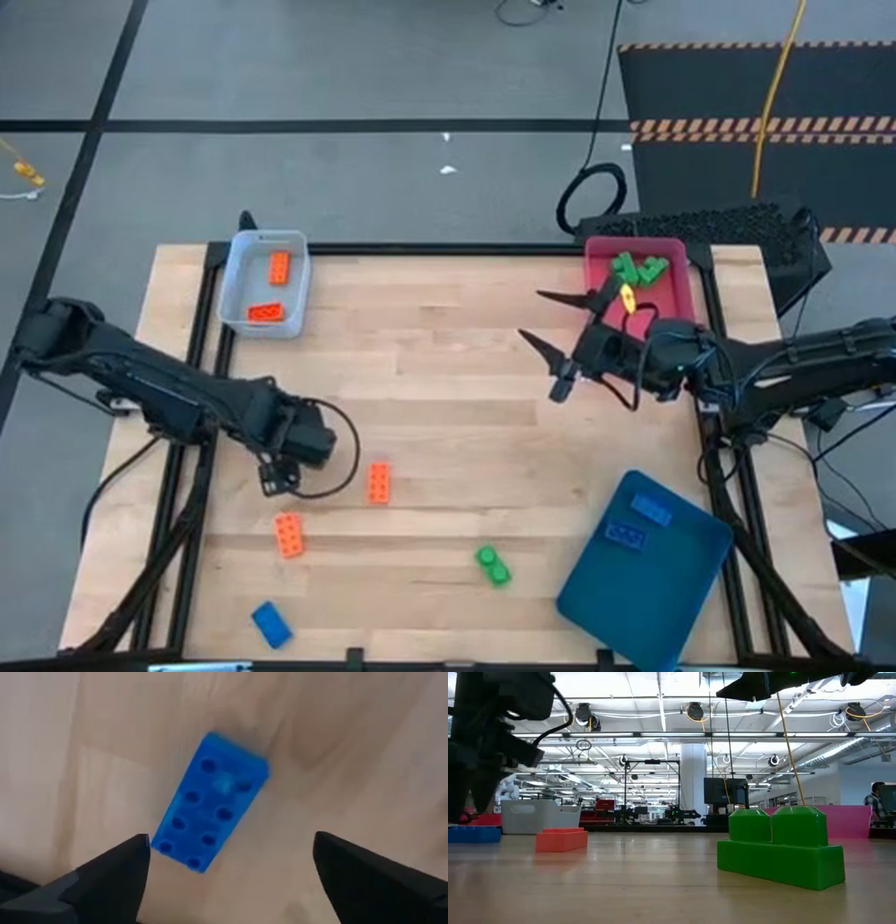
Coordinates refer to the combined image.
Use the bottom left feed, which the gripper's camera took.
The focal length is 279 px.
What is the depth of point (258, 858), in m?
0.16
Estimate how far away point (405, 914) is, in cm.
6.2
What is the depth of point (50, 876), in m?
0.19
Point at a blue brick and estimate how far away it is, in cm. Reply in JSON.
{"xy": [212, 804], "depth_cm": 12.9}
